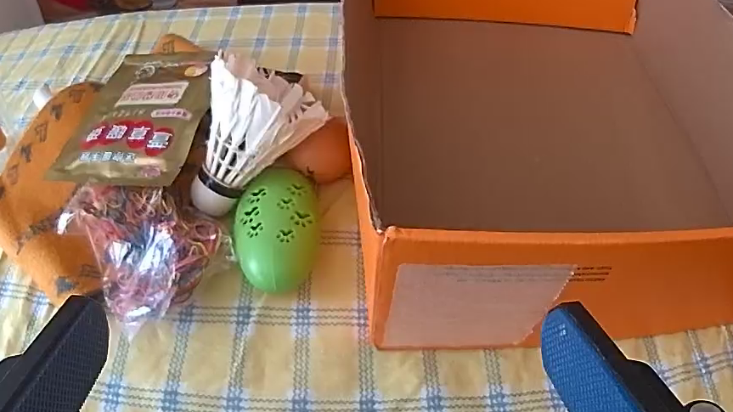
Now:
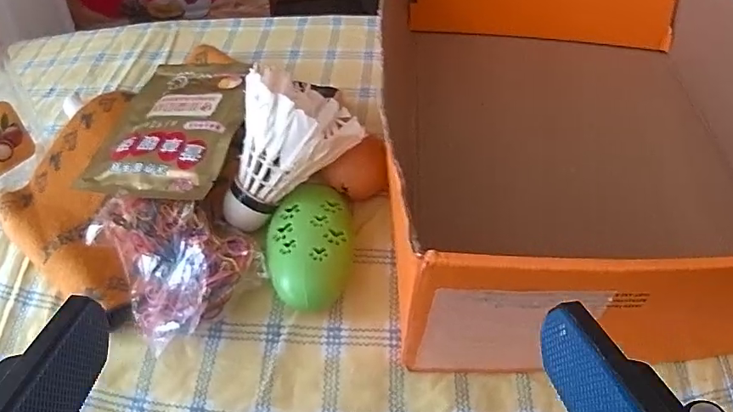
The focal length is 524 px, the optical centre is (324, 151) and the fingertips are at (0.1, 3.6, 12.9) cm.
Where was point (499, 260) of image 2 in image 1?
[460, 235]
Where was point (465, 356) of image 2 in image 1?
[432, 333]
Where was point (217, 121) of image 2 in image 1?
[184, 108]
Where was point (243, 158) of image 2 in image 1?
[209, 143]
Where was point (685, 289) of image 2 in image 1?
[649, 262]
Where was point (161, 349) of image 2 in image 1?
[134, 334]
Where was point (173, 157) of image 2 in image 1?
[141, 145]
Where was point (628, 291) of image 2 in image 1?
[590, 265]
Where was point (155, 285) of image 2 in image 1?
[126, 272]
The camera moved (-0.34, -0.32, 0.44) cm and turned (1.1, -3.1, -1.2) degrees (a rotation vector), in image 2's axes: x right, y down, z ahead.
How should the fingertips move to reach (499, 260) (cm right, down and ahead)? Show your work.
In image 1: (460, 235)
Lens distortion: too large to triangulate
Estimated depth ≈ 14.9 cm
Right of the camera ≈ 5.2 cm
Down from the camera ≈ 3.3 cm
Offset = (right, down, depth) − fingertips = (5.2, 3.3, 14.9) − (0.1, 3.6, 12.9) = (5.1, -0.3, 2.0) cm
Between the fingers? no
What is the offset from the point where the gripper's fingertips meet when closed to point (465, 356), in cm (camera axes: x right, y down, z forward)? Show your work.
In image 1: (432, 333)
Lens distortion: too large to triangulate
Estimated depth ≈ 19.5 cm
Right of the camera ≈ 5.7 cm
Down from the camera ≈ 8.3 cm
Offset = (right, down, depth) − fingertips = (5.7, 8.3, 19.5) − (0.1, 3.6, 12.9) = (5.6, 4.7, 6.6) cm
Between the fingers? no
